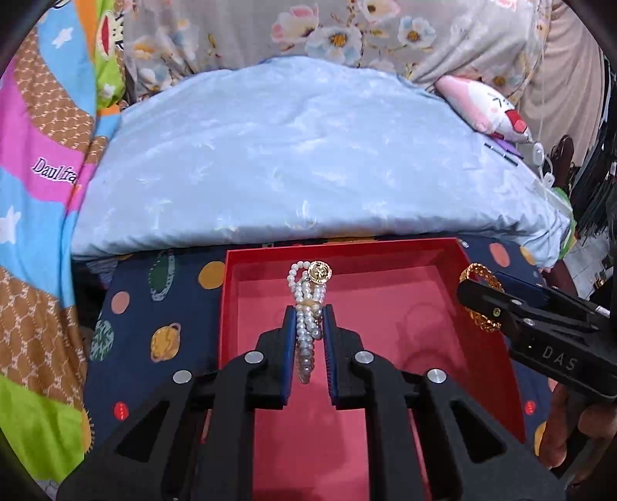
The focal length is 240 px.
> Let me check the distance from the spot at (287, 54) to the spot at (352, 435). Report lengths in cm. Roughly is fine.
My estimate is 105 cm.
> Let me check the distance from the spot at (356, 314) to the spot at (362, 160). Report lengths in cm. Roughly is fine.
My estimate is 23 cm.
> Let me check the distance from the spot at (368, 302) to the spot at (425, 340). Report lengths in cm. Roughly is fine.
My estimate is 7 cm.
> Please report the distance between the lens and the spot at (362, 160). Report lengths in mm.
Roughly 332 mm from the viewpoint.
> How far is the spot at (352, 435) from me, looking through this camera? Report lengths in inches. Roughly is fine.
The depth is 6 in.
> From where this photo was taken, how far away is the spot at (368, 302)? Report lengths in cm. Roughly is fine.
Its depth is about 23 cm.
